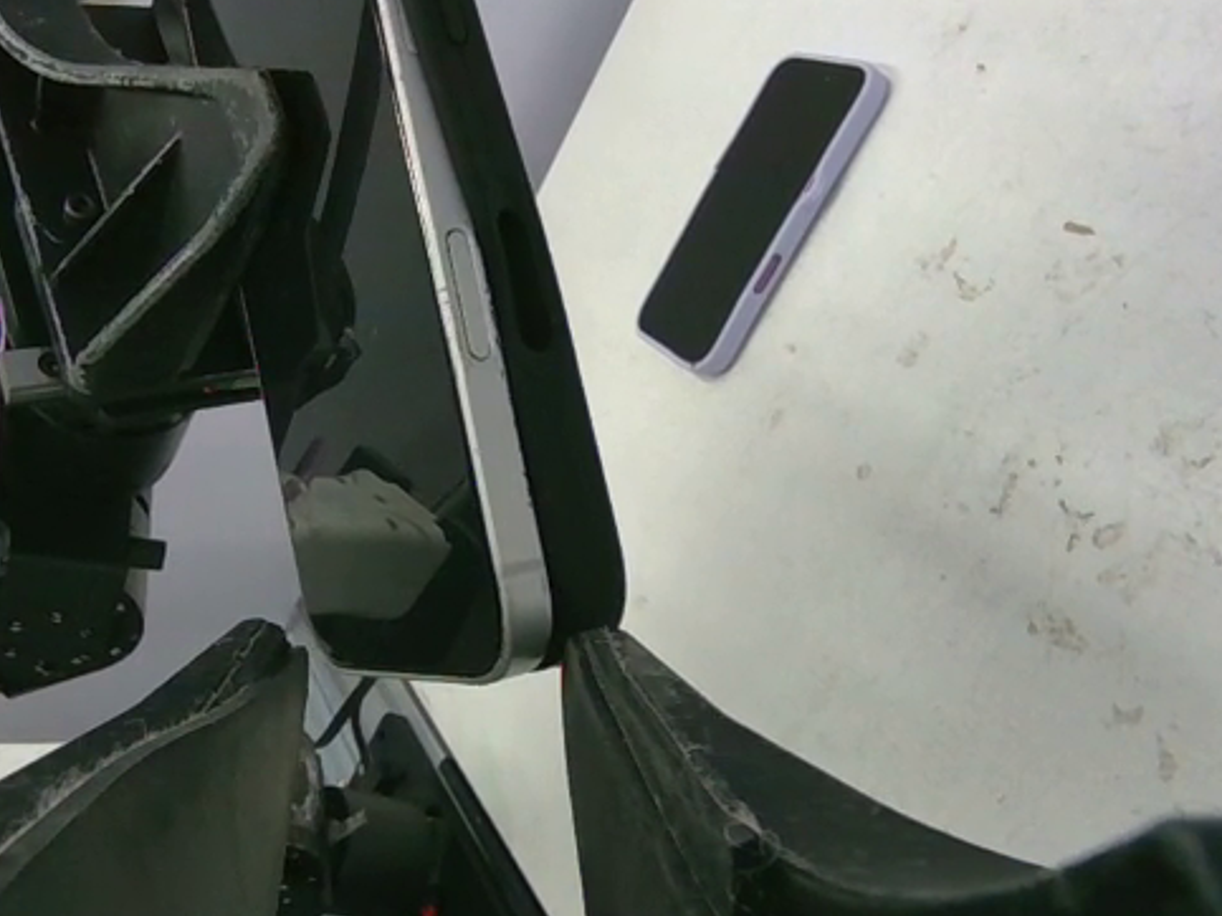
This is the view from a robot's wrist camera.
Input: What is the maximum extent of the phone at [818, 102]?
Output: about 6.0 inches
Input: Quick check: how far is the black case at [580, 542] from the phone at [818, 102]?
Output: about 16.7 inches
